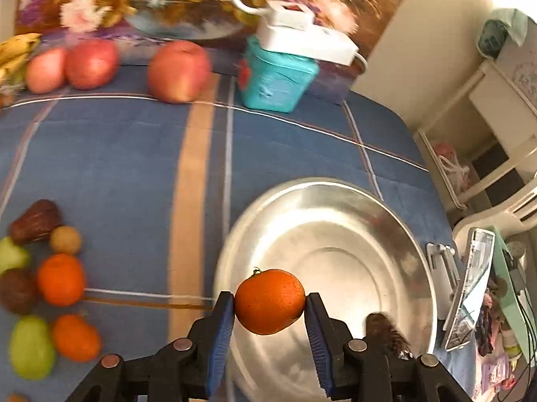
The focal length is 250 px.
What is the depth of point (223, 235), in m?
0.203
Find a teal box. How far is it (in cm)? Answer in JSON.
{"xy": [279, 80], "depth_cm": 24.6}
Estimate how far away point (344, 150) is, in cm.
31.1
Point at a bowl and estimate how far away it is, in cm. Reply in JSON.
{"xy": [395, 232], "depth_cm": 24.7}
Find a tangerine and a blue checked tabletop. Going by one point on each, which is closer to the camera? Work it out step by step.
Tangerine: pixel (270, 301), depth ≈ 10.5 cm
Blue checked tabletop: pixel (111, 160), depth ≈ 19.0 cm
Compare the depths: 10.5 < 19.0
Answer: tangerine
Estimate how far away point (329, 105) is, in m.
0.356
